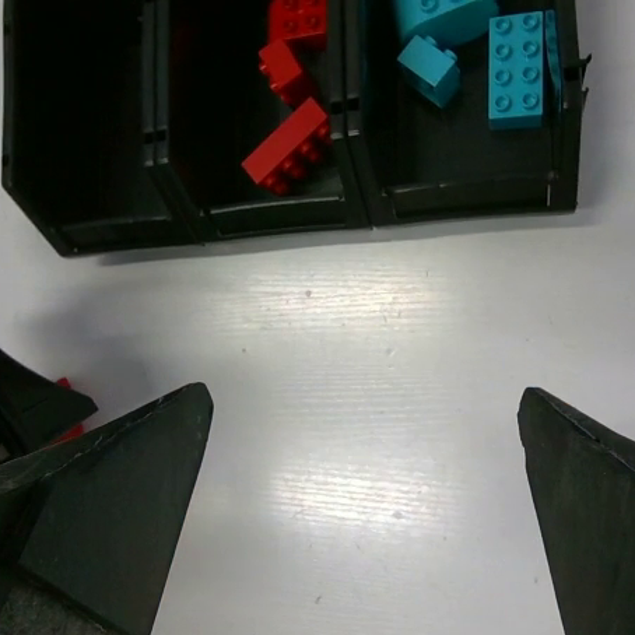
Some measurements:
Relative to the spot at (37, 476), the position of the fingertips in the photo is higher.
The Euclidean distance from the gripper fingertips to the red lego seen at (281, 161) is 10 in.
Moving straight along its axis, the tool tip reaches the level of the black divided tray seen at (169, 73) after 10 in.
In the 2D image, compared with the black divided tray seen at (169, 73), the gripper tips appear lower.
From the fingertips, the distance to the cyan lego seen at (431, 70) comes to 10 in.
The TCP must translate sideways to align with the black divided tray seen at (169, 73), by 5 in to the left.
